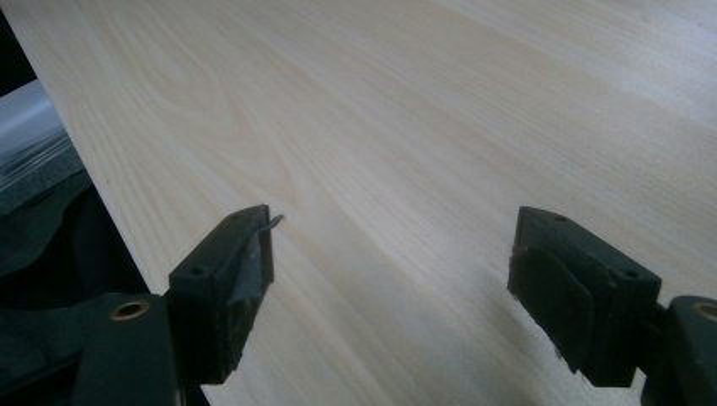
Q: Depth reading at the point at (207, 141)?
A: Roughly 171mm.
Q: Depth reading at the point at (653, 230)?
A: Roughly 120mm.
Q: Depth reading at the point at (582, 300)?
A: Roughly 68mm.
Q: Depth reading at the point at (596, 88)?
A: Roughly 152mm.
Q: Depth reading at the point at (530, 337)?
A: Roughly 110mm.
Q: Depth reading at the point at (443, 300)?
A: Roughly 119mm.
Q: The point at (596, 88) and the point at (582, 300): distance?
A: Roughly 121mm.
